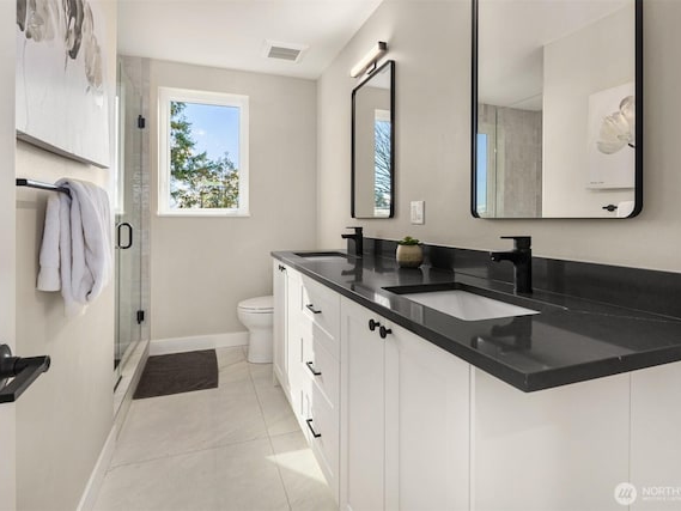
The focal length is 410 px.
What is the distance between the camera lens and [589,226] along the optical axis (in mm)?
1176

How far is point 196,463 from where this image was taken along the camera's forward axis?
1860mm

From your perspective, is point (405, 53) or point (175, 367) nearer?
point (405, 53)

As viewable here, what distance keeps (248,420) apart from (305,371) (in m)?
0.61

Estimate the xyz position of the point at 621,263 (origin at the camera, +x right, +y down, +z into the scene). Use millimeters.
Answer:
(741, 22, 1081)

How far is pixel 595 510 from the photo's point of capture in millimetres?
872

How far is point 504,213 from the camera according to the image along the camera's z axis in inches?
59.0

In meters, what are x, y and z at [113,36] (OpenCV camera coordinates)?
(-1.03, -0.99, 1.87)

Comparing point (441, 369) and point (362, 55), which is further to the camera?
point (362, 55)

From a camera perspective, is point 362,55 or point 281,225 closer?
point 362,55

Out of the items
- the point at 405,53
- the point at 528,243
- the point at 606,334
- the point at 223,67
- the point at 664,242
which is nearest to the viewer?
the point at 606,334

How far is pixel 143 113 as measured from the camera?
3.21m

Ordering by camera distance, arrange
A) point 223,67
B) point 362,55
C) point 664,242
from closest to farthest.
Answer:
point 664,242
point 362,55
point 223,67

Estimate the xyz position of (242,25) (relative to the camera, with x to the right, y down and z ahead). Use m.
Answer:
(-0.64, -1.51, 2.69)

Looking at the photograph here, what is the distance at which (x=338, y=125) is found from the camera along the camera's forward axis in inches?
126

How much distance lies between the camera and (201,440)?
6.72 feet

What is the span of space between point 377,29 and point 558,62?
5.00ft

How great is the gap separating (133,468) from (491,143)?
205 cm

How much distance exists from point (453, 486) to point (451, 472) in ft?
0.09

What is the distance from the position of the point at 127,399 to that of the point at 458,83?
7.97 ft

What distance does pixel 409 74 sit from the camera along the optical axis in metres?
2.16

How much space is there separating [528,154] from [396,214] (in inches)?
39.6

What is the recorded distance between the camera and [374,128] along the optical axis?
2543 mm
